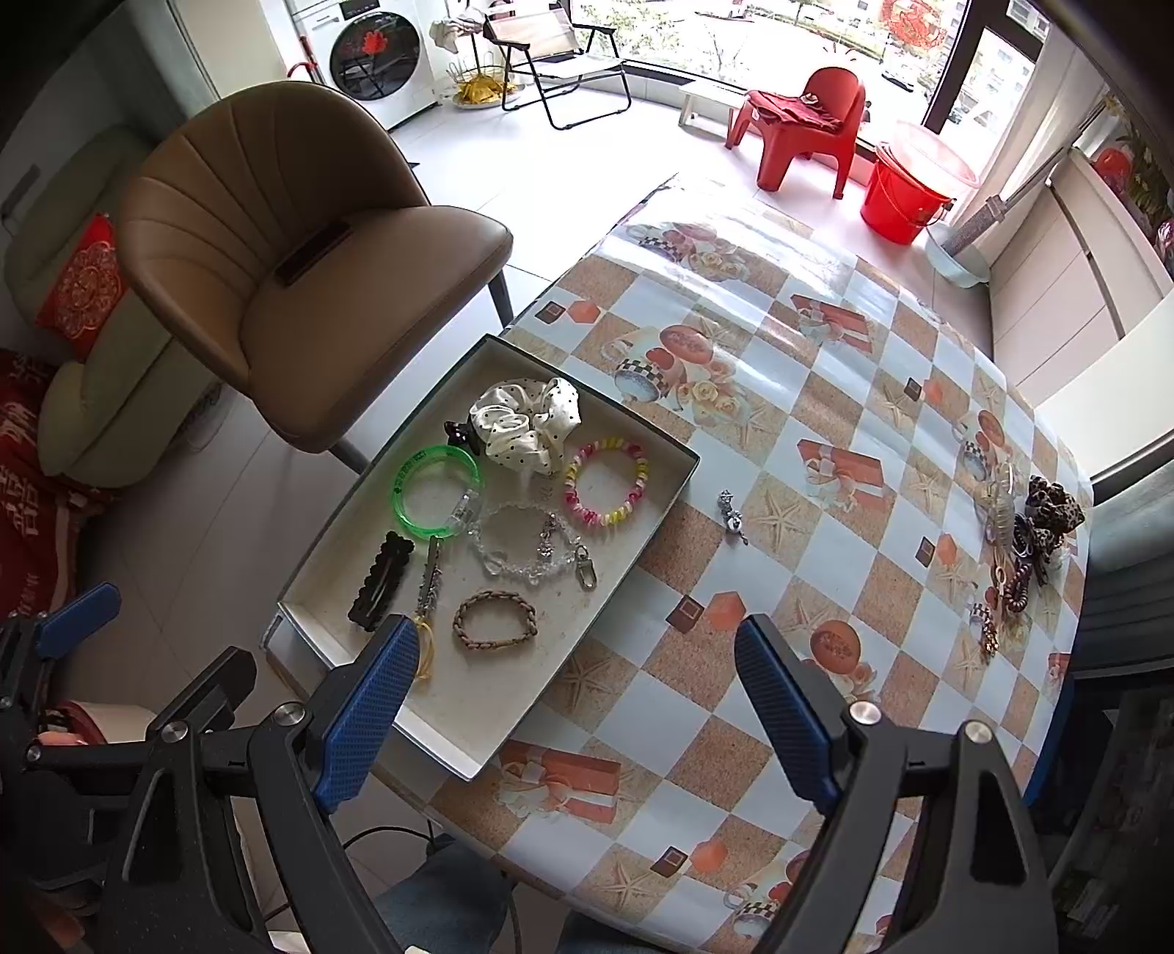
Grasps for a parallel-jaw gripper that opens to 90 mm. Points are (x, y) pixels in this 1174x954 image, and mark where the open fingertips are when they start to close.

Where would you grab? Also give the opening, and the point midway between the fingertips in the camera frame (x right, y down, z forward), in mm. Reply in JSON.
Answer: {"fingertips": [[484, 580], [485, 660]], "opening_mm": 63, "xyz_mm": [-69, 91, 331]}

